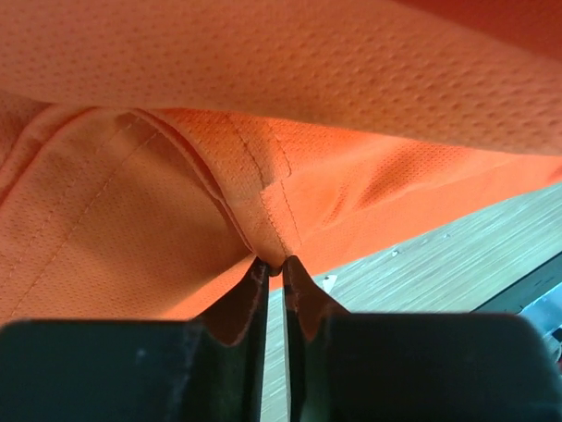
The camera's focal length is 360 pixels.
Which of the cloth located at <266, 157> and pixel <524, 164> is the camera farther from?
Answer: pixel <524, 164>
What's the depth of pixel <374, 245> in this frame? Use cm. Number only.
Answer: 19.2
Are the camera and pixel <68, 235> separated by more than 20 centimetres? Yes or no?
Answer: No
